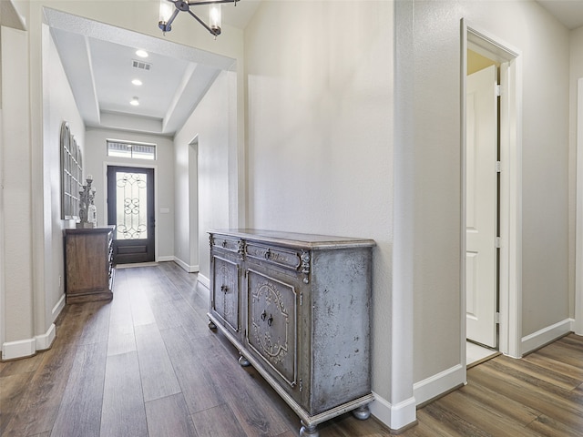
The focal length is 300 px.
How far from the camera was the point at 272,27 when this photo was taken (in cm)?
271

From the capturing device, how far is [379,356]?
5.17 feet

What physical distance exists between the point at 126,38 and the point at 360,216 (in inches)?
109

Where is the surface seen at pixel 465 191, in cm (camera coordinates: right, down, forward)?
(110, -17, 191)

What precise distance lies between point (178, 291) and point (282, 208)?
102 inches

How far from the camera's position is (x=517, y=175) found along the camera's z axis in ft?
7.64

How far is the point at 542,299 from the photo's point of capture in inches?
102

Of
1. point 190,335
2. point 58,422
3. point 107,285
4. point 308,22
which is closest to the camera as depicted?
point 58,422

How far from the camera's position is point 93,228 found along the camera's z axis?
3.91 meters

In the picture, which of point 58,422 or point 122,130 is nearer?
point 58,422

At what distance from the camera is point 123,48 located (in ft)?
12.9

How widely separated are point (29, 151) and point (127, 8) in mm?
1486

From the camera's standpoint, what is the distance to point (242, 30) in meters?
3.26

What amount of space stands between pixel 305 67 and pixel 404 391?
2.18 m

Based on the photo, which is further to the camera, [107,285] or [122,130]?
[122,130]

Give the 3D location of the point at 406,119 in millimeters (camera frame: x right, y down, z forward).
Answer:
(587, -504, 1538)

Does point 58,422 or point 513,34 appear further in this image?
point 513,34

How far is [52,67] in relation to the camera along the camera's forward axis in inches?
127

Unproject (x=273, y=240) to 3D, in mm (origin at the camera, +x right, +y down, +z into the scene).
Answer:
(-99, 125, 1690)

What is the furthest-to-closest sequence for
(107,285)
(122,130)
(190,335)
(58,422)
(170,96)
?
1. (122,130)
2. (170,96)
3. (107,285)
4. (190,335)
5. (58,422)

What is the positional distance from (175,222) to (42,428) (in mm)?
5844

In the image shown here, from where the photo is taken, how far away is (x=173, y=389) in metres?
1.88

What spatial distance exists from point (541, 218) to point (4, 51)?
14.7ft
